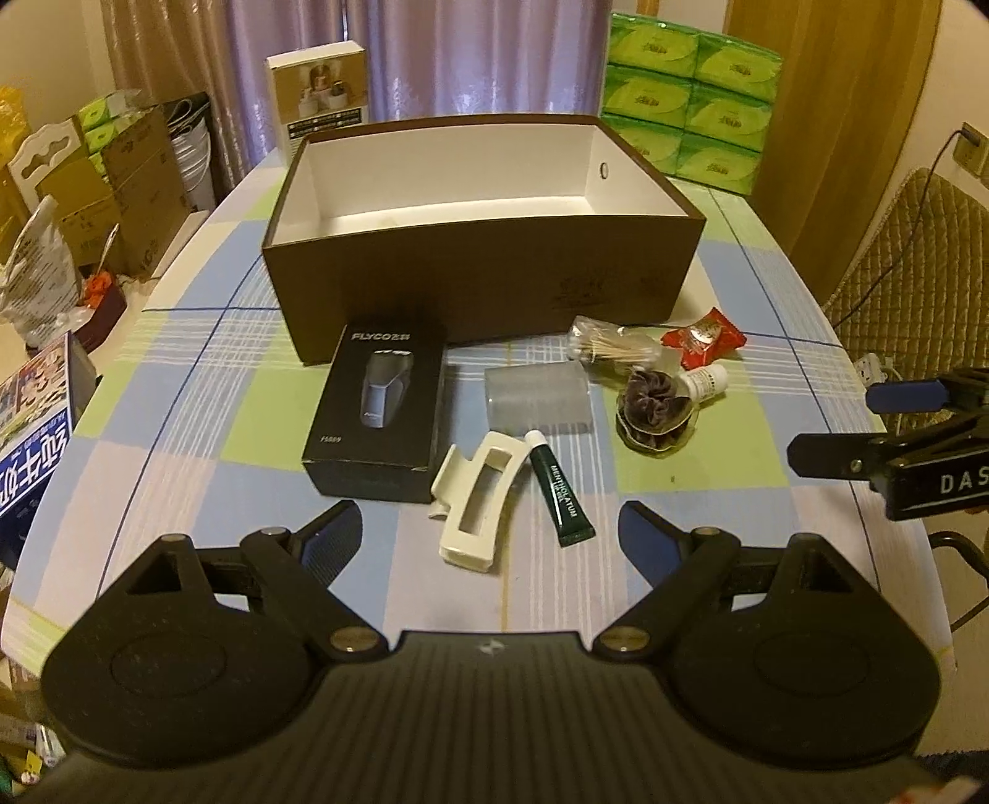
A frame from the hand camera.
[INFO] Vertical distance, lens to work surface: 0.275 meters
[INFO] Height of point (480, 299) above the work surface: 0.047 meters
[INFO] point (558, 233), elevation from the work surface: 0.103 meters
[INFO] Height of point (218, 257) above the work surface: 0.000 meters
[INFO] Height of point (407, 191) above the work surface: 0.027 meters
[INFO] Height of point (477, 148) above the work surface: 0.077 meters
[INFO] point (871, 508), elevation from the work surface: 0.000 meters
